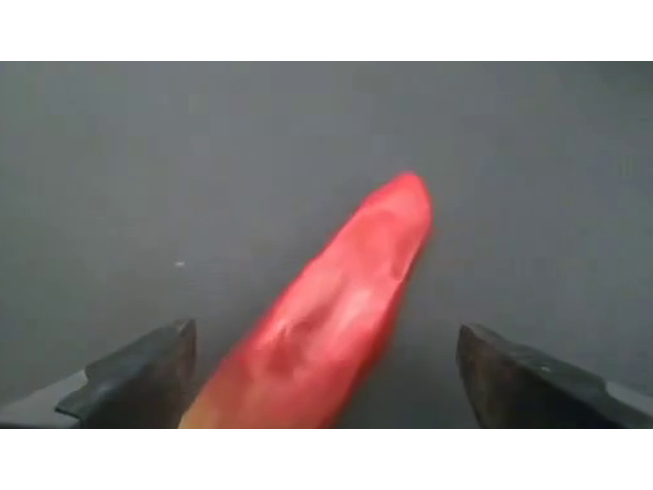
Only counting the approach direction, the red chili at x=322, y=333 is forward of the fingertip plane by 0.4 inches.
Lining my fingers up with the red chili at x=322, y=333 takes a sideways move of 0.1 inches to the left.
